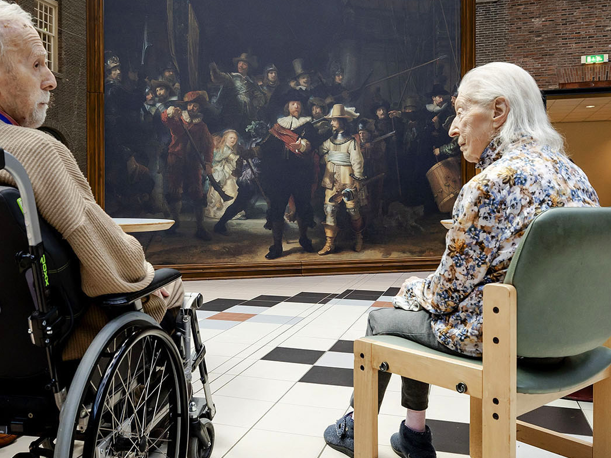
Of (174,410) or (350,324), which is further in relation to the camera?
(350,324)

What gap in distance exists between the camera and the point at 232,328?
4.18 m

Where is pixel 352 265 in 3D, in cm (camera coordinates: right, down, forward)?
(62, 49, 733)

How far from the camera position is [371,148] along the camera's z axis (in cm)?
749

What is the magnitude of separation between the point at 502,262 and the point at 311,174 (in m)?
5.87

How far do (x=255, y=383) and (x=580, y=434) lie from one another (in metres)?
1.53

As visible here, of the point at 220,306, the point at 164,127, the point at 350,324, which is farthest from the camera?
the point at 164,127

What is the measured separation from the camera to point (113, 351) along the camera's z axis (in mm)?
1323

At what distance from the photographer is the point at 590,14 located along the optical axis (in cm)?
1030

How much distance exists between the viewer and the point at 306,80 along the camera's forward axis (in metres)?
7.13

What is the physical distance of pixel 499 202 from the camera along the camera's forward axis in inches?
55.4

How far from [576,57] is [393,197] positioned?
18.1ft

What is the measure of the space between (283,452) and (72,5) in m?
14.5

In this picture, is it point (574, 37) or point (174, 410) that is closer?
point (174, 410)

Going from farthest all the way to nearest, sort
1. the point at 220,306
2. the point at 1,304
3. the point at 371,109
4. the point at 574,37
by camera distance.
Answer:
the point at 574,37 > the point at 371,109 > the point at 220,306 > the point at 1,304

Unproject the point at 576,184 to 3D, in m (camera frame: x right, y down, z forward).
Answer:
(0.75, -0.12, 1.53)

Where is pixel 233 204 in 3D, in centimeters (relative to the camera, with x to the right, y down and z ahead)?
(-92, -31, 680)

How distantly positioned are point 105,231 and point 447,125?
704 centimetres

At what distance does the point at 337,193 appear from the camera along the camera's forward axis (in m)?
7.33

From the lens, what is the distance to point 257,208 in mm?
6922

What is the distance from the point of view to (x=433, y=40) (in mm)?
7746

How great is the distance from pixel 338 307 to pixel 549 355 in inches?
146

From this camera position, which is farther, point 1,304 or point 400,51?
point 400,51
